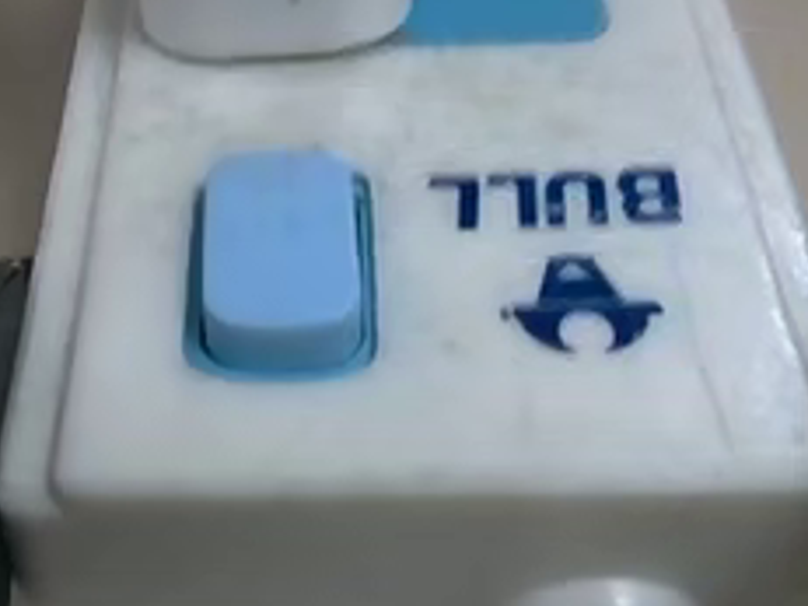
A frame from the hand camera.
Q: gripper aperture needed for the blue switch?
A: approximately 0.5 inches
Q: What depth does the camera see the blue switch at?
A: approximately 3.6 inches
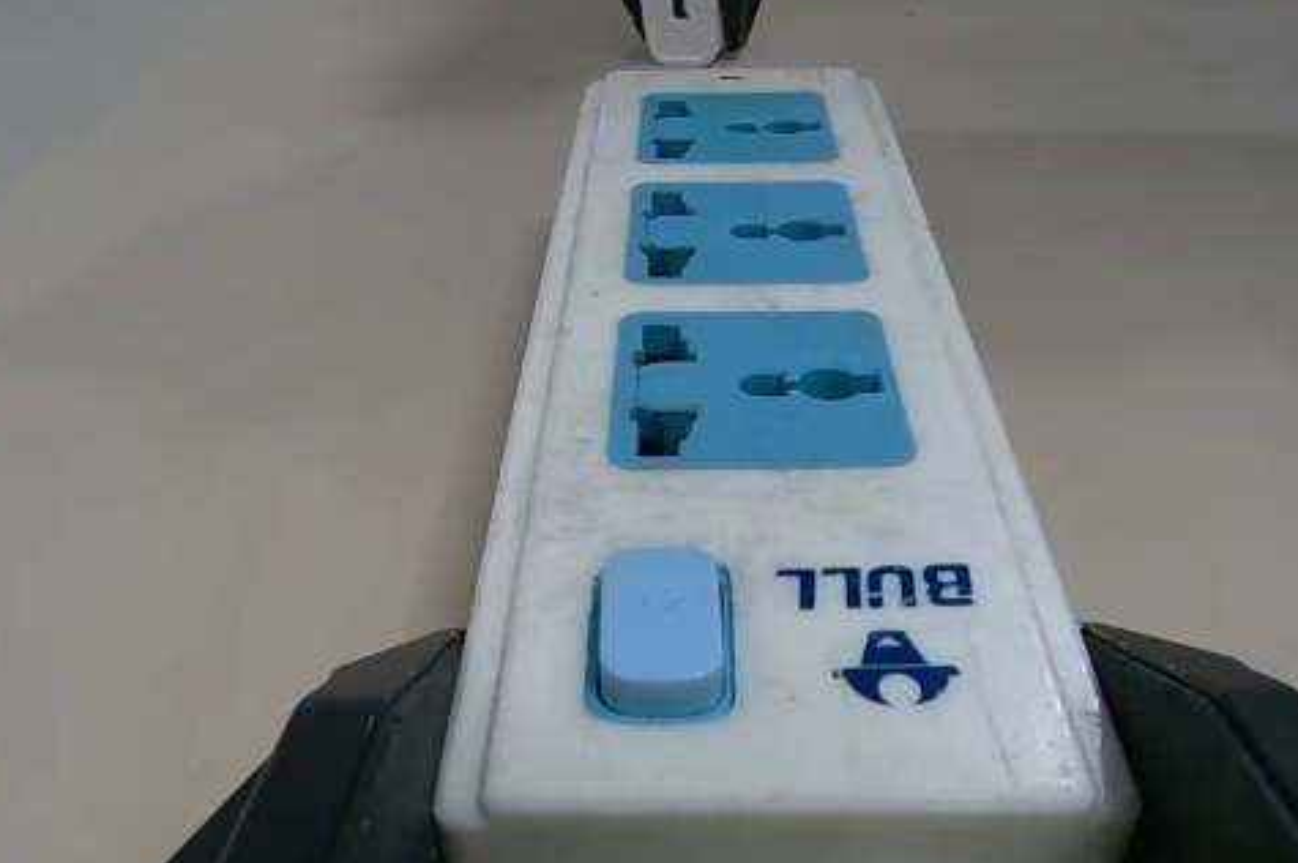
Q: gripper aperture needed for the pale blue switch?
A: approximately 0.5 inches
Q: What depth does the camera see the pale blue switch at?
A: approximately 3.4 inches
